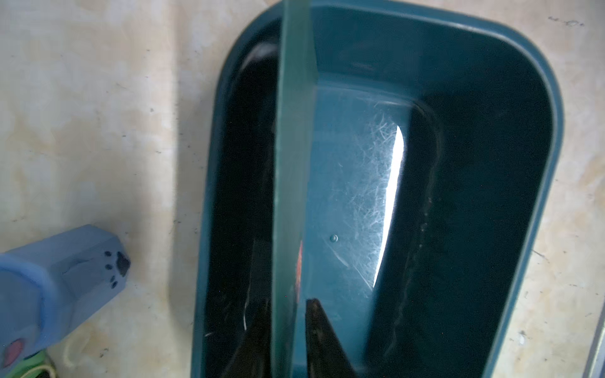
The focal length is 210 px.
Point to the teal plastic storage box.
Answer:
(550, 131)

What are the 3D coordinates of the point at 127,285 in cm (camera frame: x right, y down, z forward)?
(-14.0, 7.6, 17.9)

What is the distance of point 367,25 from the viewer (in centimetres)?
10.0

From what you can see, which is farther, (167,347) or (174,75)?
(167,347)

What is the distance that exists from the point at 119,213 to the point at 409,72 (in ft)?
0.766

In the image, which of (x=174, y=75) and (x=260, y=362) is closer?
(x=260, y=362)

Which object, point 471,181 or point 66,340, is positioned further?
point 66,340

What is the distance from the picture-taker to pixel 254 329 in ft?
0.240

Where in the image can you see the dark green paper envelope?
(293,164)

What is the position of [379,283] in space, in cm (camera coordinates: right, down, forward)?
(7.3, 7.4, 17.8)

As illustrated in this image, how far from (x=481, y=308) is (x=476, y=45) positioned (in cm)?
13.2

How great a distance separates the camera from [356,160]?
0.162m

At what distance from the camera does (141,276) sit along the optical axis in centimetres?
17.7

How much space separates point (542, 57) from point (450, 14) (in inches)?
1.77

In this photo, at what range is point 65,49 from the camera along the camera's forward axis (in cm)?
15.4

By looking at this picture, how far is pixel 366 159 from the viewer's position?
0.531 ft

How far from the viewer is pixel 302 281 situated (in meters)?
0.176

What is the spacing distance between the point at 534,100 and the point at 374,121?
7.9cm

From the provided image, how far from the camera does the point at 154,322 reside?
18.3cm
